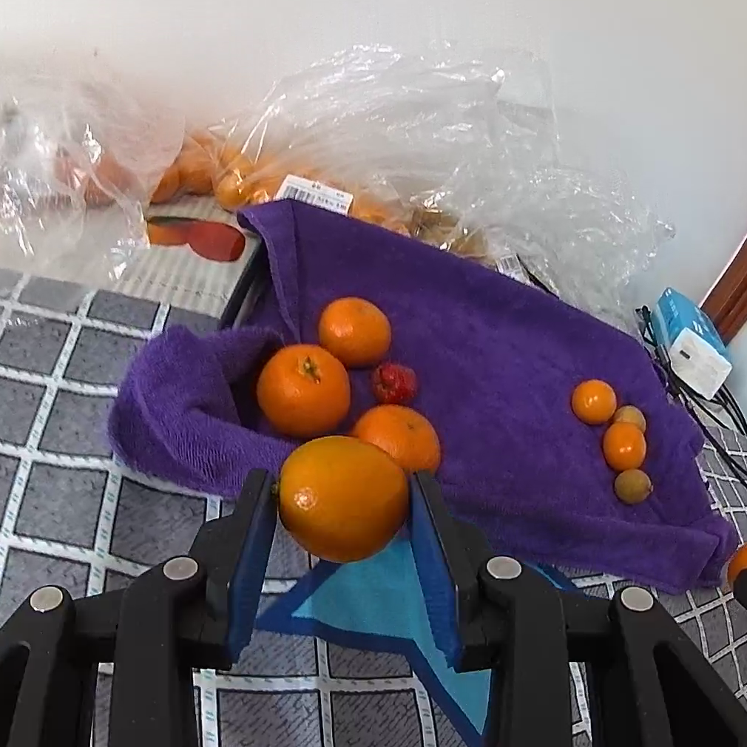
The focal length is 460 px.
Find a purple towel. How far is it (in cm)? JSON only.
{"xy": [497, 355], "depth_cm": 30.9}
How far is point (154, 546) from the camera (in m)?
0.15
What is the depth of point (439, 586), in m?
0.08
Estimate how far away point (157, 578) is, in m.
0.07
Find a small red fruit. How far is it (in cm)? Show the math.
Position in the image: (394, 384)
Edge pixels: (370, 383), (416, 383)
Apparent span = 416 - 370 = 46 px
True span: about 2.4 cm
Depth = focal length * true span / apparent span = 460 * 2.4 / 46 = 24.0 cm
